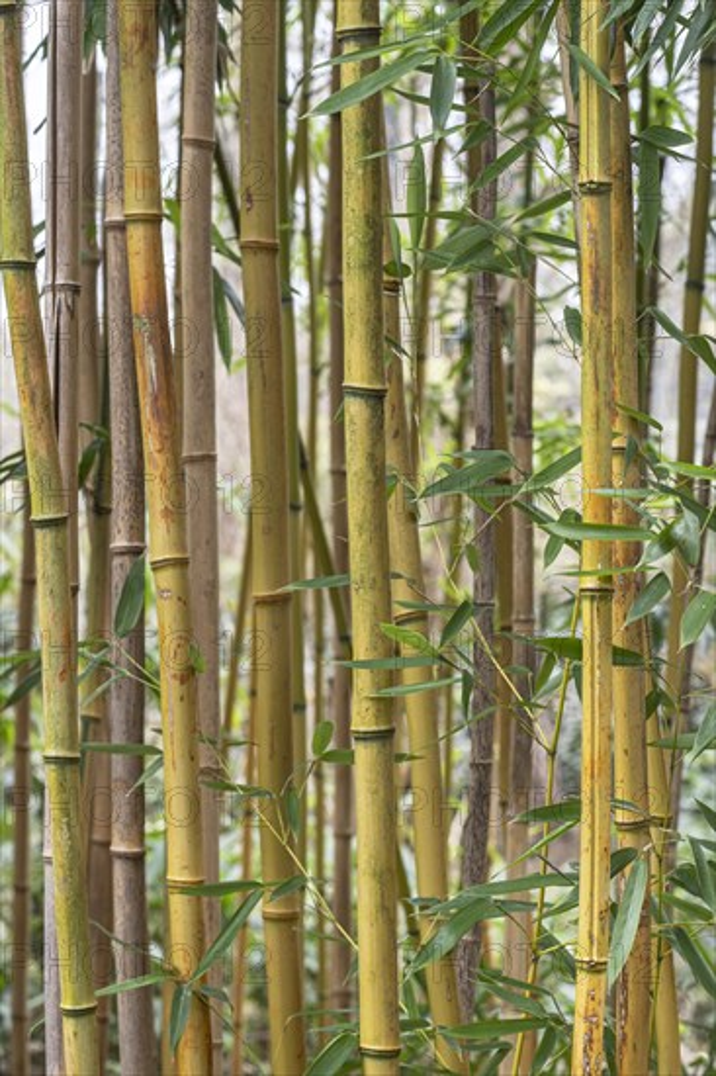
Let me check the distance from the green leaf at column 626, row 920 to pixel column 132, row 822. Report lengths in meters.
0.77

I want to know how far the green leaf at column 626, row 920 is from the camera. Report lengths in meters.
2.41

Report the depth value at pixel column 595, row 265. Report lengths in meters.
2.32

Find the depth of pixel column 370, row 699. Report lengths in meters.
2.48

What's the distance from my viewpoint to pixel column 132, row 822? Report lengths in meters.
2.91

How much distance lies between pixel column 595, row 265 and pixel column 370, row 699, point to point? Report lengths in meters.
0.53

